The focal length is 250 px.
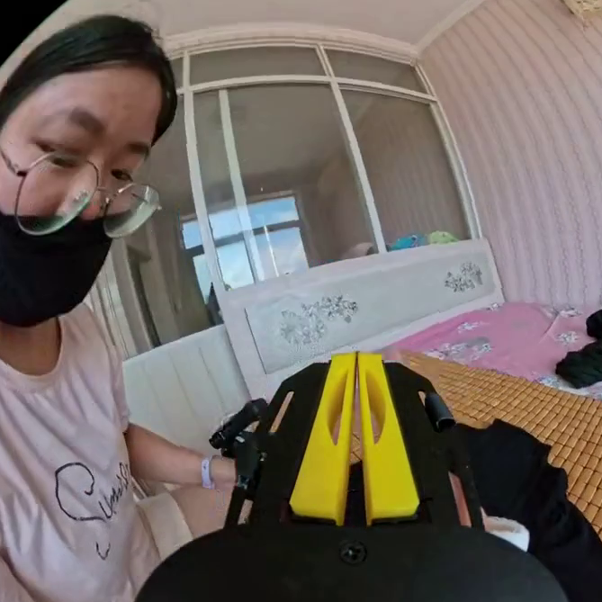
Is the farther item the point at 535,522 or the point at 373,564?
the point at 535,522

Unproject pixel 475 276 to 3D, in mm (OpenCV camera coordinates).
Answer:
(1168, -218, 1456)

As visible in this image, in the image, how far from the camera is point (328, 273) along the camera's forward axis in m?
1.273

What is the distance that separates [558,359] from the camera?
1.874ft

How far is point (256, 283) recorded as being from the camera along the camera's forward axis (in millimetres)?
1214

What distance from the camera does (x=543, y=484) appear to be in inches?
8.69

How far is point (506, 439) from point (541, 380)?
0.345 m

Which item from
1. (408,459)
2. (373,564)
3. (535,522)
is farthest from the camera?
(535,522)

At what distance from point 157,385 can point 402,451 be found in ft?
4.775

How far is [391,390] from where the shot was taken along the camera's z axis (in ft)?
0.273

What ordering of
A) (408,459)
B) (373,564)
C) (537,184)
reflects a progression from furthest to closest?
(537,184)
(408,459)
(373,564)

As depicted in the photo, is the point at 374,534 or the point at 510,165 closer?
the point at 374,534

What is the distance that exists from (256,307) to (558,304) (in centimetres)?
180.3

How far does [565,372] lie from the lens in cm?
46.6

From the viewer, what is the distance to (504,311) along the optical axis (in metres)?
1.265

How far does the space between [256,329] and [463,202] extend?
168.8 cm

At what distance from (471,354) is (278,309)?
2.943 ft

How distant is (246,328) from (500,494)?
111.1 cm

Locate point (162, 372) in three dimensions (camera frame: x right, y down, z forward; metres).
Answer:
(-0.752, 0.341, 1.221)

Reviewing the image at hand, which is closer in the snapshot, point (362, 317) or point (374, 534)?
point (374, 534)

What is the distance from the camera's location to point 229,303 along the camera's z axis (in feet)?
3.861

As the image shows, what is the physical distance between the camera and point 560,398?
40.5 cm

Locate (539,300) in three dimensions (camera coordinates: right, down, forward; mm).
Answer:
(1580, -97, 1208)
